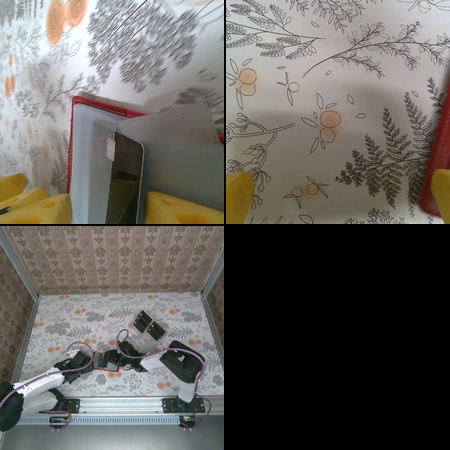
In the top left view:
Operator: What distance lies between the dark credit card at column 125, row 193 and the tips of the gripper? Answer in cm. Reply in plain English.
Robot: 1.2cm away.
